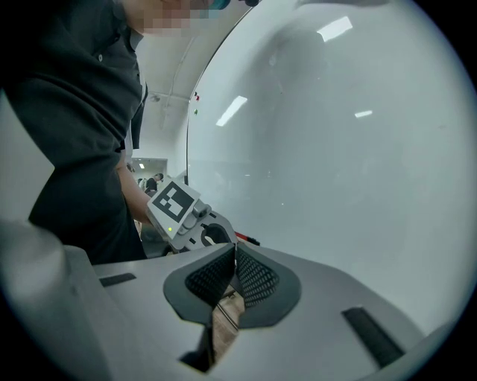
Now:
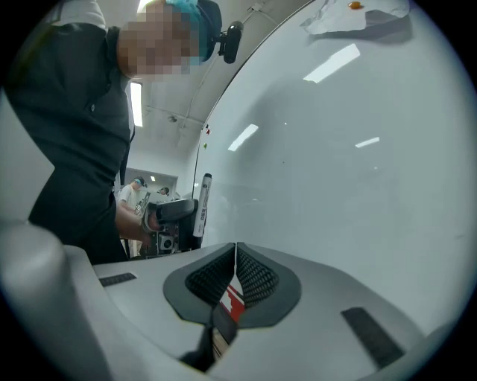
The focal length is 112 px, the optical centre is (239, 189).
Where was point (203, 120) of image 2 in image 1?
[187, 96]
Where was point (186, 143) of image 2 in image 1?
[172, 123]
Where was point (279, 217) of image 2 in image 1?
[285, 138]
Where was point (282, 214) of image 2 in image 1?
[288, 134]
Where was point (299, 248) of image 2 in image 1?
[309, 158]
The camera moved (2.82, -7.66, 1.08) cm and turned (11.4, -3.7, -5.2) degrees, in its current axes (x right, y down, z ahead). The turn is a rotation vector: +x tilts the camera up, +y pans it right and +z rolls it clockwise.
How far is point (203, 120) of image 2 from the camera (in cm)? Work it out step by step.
Same point in image 1: (187, 96)
Lens distortion: too large to triangulate
Estimated depth ≈ 206.7 cm
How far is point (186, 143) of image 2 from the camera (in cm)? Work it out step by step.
Same point in image 1: (172, 123)
Lens distortion: too large to triangulate
Estimated depth ≈ 274.1 cm
